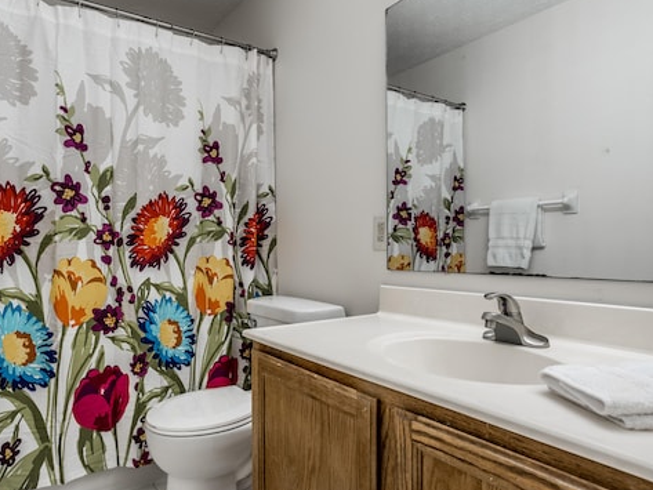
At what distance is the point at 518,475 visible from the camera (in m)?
0.63

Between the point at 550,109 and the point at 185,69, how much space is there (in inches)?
57.2

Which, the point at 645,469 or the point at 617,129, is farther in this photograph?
the point at 617,129

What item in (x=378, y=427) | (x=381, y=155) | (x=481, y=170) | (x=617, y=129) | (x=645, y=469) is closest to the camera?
(x=645, y=469)

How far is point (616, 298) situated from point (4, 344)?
6.25 ft

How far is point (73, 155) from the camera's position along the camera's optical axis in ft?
5.20

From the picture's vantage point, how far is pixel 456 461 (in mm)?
712

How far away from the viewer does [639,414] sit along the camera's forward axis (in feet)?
1.94

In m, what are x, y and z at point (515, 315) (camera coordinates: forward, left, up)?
(1.14, -0.48, -0.18)

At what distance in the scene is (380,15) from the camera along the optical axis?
64.1 inches

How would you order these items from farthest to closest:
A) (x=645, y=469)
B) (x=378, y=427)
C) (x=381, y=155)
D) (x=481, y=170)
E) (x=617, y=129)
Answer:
(x=381, y=155) > (x=481, y=170) > (x=617, y=129) > (x=378, y=427) > (x=645, y=469)

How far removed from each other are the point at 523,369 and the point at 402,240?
617mm

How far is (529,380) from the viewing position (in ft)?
3.40

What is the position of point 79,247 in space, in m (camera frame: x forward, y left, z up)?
(1.59, 0.96, -0.01)

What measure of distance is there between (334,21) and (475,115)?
2.71 ft

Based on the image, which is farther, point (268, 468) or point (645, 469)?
point (268, 468)

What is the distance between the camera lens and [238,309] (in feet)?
6.57

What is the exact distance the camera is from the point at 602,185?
3.59 ft

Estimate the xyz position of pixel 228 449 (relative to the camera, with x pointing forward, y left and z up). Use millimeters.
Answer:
(1449, 344, -712)

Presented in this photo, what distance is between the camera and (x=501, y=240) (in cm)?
130

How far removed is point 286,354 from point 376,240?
0.69 m

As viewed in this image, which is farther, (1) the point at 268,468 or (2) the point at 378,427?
(1) the point at 268,468

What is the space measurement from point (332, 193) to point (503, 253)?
0.78m
